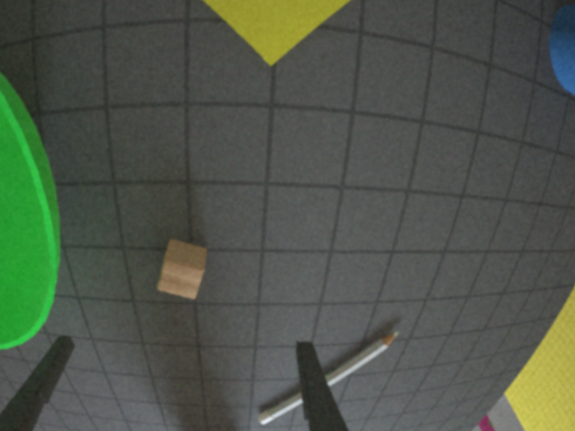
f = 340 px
Input: i need the depth for the pencil @ [331, 376]
Tell me briefly.
Output: Roughly 22.6 centimetres.
Input: Is the target, the pencil @ [331, 376], left or right of where the fingers are? Tell me briefly.
Output: Right, as far as I can tell.
Input: How much do the fingers need to go left or right to get in line with the spot at pixel [61, 87]? Tell me briefly.
Output: About 5.9 centimetres left.
Input: In order to align with the spot at pixel [403, 24], should the arm translate left or right? Tell me briefly.
Output: Right, I think.
Input: Distance from the jaw tips to the cube @ [182, 269] along the approach axis? Tell me briefly.
Output: 4.4 centimetres.
Input: Is it an upward or downward move in the gripper's image to point at the pencil @ [331, 376]? Tell me briefly.
Output: Should be down.
Input: How far to go forward till I'm level with the spot at pixel [403, 24]? Tell me briefly.
Output: 6.4 centimetres along the approach axis.
Input: Determine if the end effector, advanced 10 centimetres along its pointing direction, would still be short of the spot at pixel [61, 87]. Write 1 for yes and 0 for no.
Output: 0
